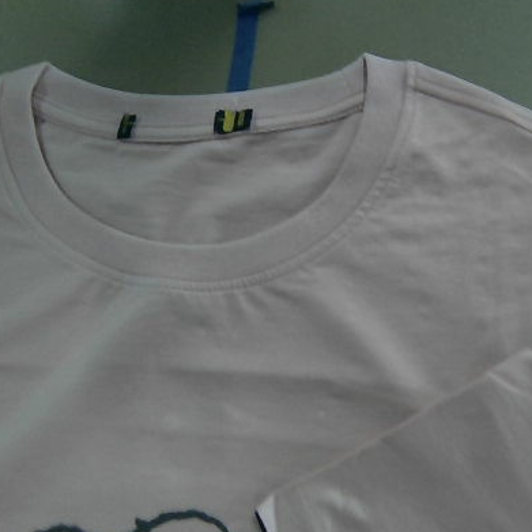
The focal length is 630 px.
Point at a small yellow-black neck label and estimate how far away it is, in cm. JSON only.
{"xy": [229, 121], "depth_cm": 27.7}
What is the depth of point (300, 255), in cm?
25.7
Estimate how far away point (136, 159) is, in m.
0.281
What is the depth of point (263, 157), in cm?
27.2
